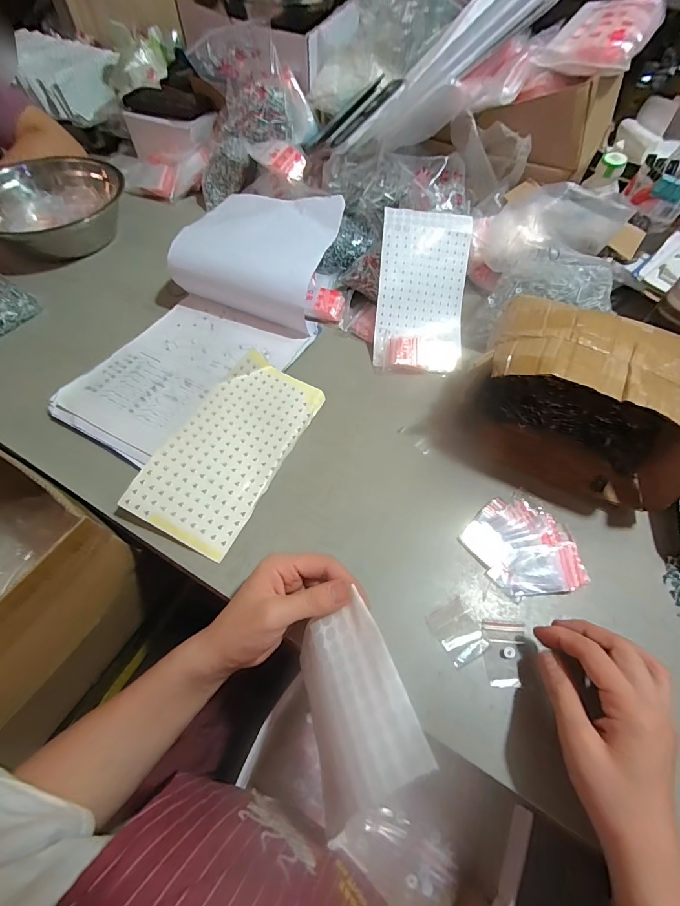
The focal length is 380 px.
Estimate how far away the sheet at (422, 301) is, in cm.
53.2
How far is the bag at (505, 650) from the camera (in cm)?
34.6
